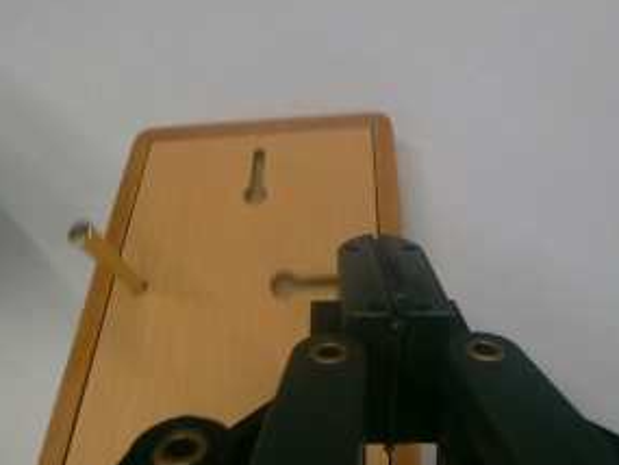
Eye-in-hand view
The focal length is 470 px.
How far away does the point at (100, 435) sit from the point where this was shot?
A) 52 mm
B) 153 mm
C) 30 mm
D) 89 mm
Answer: B) 153 mm
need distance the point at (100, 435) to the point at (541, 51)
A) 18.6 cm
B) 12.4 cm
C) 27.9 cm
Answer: C) 27.9 cm
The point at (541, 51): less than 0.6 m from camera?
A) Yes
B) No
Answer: A) Yes
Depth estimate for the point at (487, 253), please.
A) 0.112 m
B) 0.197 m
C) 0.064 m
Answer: B) 0.197 m
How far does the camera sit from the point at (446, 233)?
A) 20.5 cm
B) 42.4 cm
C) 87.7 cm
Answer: A) 20.5 cm
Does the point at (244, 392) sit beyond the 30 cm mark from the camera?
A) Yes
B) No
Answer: B) No
